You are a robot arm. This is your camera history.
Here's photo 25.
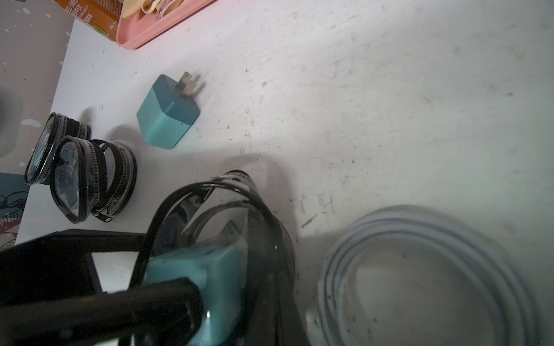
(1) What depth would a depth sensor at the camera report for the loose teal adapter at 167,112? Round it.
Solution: 15 cm from the camera.
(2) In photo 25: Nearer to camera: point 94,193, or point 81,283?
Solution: Point 81,283, it seems.
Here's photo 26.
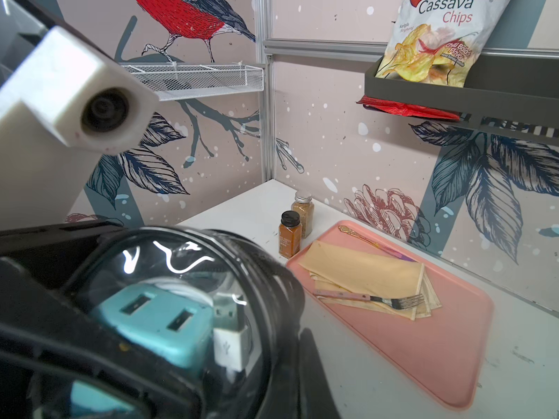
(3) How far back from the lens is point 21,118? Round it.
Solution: I'd say 8 cm.
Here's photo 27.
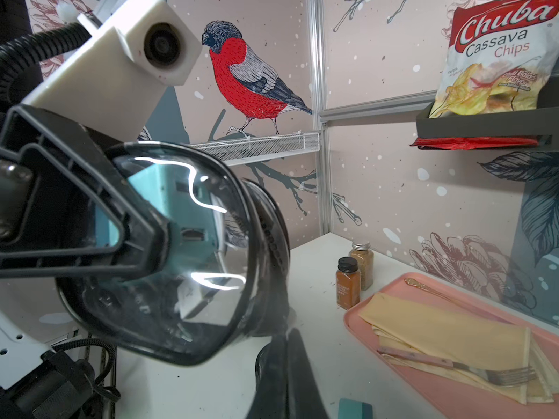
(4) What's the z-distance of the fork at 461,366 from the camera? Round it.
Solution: Estimated at 37 cm.
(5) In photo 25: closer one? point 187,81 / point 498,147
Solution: The closer one is point 498,147.
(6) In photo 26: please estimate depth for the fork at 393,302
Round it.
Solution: It's 46 cm away.
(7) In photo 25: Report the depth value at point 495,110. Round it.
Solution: Point 495,110 sits about 8 cm away.
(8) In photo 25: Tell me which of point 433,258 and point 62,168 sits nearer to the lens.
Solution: I'd say point 433,258.
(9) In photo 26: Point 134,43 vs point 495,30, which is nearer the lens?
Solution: Point 495,30, I think.
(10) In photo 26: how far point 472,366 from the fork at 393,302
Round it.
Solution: I get 15 cm.
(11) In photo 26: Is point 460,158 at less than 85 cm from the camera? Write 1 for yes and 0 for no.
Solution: 1
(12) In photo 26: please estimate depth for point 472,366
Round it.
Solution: Roughly 37 cm.
